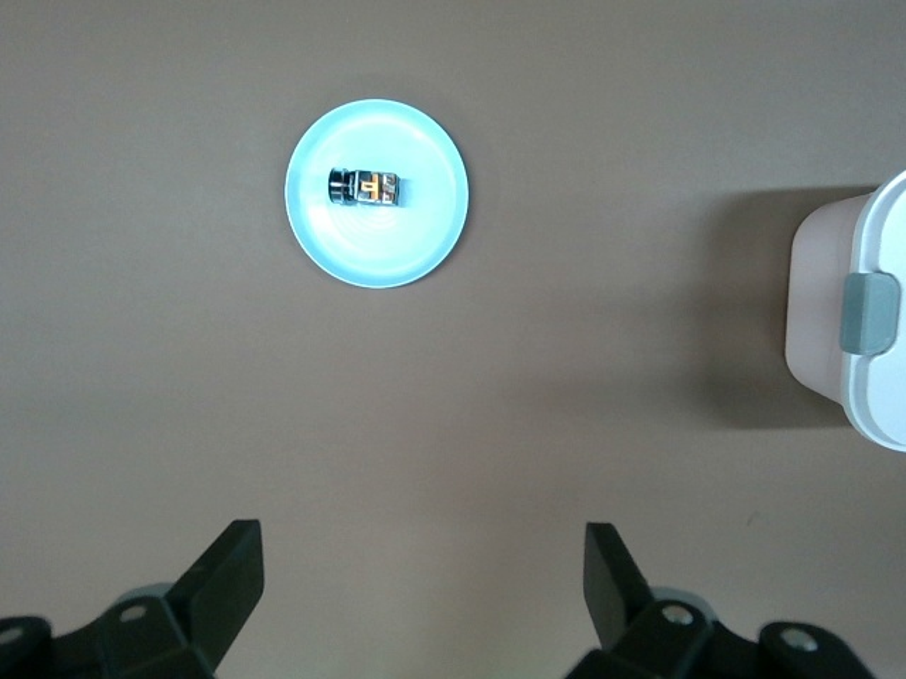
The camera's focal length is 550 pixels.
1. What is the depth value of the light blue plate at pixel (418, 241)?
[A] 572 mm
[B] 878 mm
A
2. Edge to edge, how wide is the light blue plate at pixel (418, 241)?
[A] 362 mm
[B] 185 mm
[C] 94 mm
B
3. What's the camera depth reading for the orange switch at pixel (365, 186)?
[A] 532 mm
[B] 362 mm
A
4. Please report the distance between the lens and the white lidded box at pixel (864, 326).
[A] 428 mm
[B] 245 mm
A
